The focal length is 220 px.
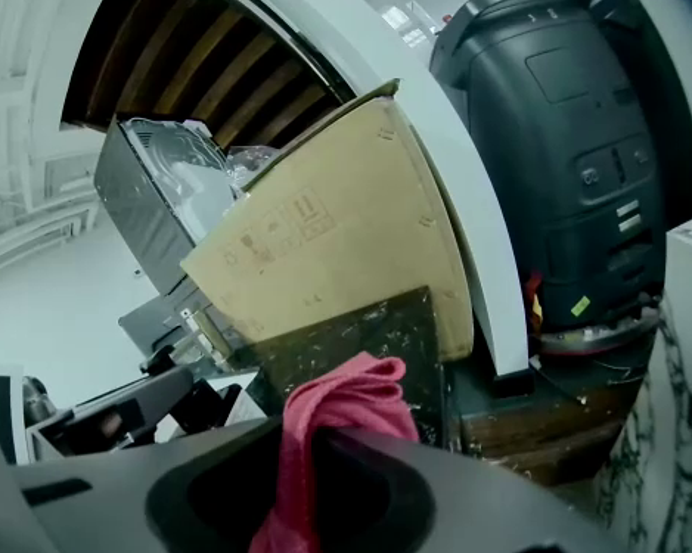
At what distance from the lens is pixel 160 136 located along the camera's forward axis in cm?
75.8

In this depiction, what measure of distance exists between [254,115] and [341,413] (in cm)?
205.5

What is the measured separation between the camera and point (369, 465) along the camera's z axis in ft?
0.192

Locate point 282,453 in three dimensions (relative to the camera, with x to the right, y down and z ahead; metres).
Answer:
(-0.026, 0.080, 0.079)

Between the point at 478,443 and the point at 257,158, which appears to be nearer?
the point at 257,158

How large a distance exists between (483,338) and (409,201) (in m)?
0.630

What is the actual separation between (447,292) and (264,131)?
204.1cm

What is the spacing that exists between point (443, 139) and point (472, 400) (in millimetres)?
764

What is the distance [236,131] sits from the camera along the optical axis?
1547mm

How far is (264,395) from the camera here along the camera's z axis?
0.266 meters

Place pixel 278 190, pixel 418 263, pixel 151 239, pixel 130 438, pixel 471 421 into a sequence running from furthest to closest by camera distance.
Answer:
pixel 151 239 > pixel 471 421 > pixel 418 263 > pixel 278 190 > pixel 130 438

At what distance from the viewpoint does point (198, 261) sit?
16.25 inches

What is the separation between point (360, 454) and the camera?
6.5cm

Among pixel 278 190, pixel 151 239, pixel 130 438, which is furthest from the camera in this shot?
pixel 151 239

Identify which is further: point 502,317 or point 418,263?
point 502,317

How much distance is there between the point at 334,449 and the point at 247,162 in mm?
563

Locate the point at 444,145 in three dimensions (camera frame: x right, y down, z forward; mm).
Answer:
(206, -268, 431)

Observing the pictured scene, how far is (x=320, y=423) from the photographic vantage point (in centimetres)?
8.7

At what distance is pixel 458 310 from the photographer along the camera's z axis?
0.377 meters

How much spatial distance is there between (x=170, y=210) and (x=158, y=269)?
0.342 m

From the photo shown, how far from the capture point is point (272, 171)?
0.294 meters

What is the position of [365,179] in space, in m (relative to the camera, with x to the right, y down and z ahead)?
(0.027, -0.127, 0.290)
